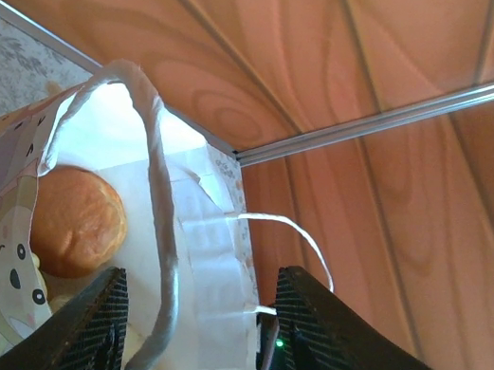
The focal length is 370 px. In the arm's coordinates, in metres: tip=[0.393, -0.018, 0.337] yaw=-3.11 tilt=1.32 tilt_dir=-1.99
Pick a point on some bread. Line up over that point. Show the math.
Bread: at (79, 222)
Going straight down, the gripper lands at: (15, 313)
Error right in the picture ≈ 0.096 m
Error up in the picture ≈ 0.092 m
Picture right, in the arm's axes = (cos(yaw), sin(yaw)) = (cos(-3.11), sin(-3.11)) = (-1.000, -0.032)
Picture up, in the arm's axes = (-sin(yaw), cos(yaw)) = (0.032, -1.000)
Move = error right × picture right + error up × picture up = 0.096 × (-1.000, -0.032) + 0.092 × (0.032, -1.000) = (-0.093, -0.095) m
New position = tip + move = (0.393, -0.018) + (-0.093, -0.095) = (0.300, -0.113) m
Length of the move = √((-0.093)² + (-0.095)²) = 0.133 m
Lined up before the move (within 0.02 m)? 0.133 ≥ 0.02, so no
